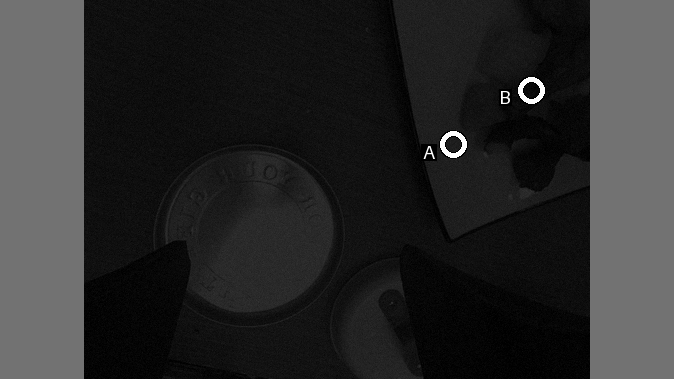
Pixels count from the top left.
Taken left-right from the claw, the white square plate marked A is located 0.120m right.
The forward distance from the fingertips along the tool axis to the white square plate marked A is 0.128m.
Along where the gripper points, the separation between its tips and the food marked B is 0.134m.
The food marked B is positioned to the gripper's right.
